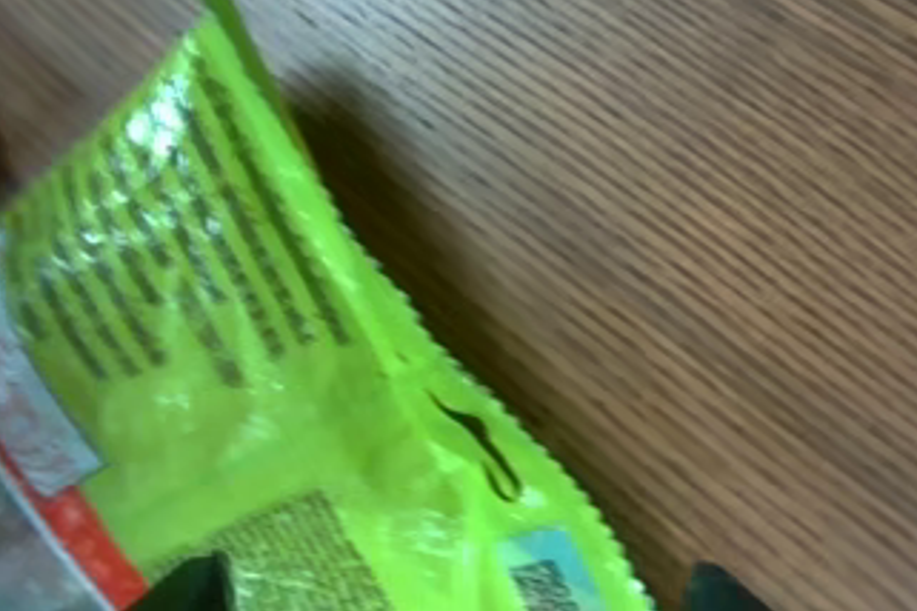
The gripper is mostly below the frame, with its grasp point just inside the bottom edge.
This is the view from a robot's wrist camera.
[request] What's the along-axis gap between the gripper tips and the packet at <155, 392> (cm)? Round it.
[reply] 6 centimetres in the pointing direction.
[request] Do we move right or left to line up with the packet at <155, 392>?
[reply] The answer is left.
